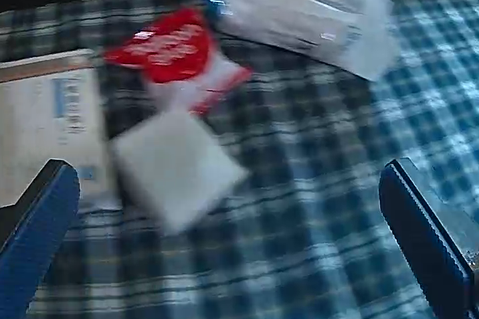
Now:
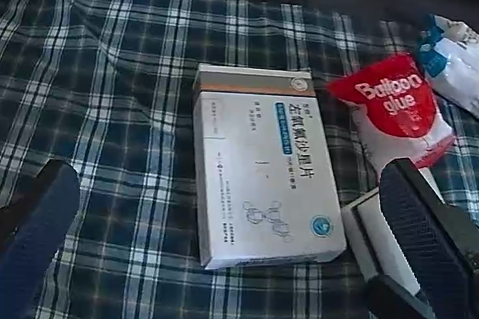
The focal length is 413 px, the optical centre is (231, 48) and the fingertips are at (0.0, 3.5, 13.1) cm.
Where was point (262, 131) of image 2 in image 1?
[40, 104]
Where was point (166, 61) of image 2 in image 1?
out of view
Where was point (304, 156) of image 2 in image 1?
[74, 116]
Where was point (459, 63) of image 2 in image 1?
[235, 1]
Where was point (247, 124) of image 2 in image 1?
[29, 101]
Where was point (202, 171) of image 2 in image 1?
out of view
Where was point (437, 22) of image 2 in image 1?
out of view
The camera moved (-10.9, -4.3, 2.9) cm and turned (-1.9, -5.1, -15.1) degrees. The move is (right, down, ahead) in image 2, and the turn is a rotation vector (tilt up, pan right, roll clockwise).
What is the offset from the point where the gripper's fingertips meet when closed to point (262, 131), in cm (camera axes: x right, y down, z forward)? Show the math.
Match in image 1: (40, 104)
Lens distortion: too large to triangulate
Depth by eye ≈ 19.8 cm
Right of the camera = (x − centre x) × depth / focal length = (262 − 231) × 19.8 / 413 = 1.5 cm
Down from the camera = (y − centre y) × depth / focal length = (131 − 48) × 19.8 / 413 = 4.0 cm
From the fingertips = (right, down, depth) − fingertips = (1.5, 4.0, 19.8) − (0.0, 3.5, 13.1) = (1.5, 0.5, 6.7) cm
Between the fingers? no
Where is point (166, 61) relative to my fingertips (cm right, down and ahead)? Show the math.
Match in image 1: out of view, so can't triangulate
Depth by eye ≈ 24.1 cm
Right of the camera = (x − centre x) × depth / focal length = (166 − 231) × 24.1 / 413 = -3.8 cm
Down from the camera = (y − centre y) × depth / focal length = (61 − 48) × 24.1 / 413 = 0.8 cm
From the fingertips = (right, down, depth) − fingertips = (-3.8, 0.8, 24.1) − (0.0, 3.5, 13.1) = (-3.8, -2.7, 11.0) cm
Between the fingers? no
